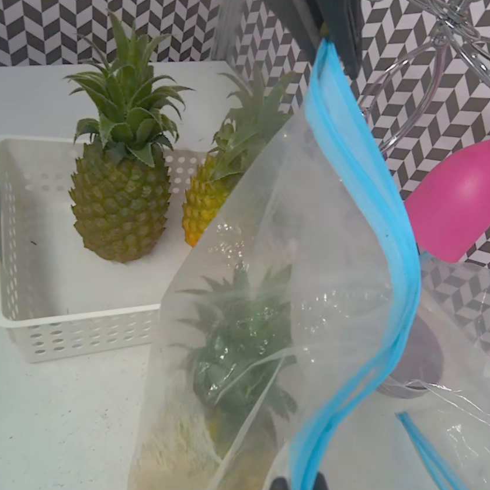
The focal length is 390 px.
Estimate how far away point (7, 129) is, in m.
0.534
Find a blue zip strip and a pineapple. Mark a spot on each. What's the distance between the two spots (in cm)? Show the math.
Blue zip strip: at (449, 482), depth ≈ 42.8 cm
Pineapple: at (122, 180), depth ≈ 38.1 cm
Difference across the image ≈ 45.0 cm
Depth difference = 42.8 - 38.1 = 4.7 cm
Total distance = sqrt(difference across the image^2 + depth difference^2) = sqrt(45.0^2 + 4.7^2) = 45.2 cm
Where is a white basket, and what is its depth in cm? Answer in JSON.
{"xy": [83, 289], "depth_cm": 42.3}
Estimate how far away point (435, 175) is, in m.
0.366
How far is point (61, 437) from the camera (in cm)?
34.2
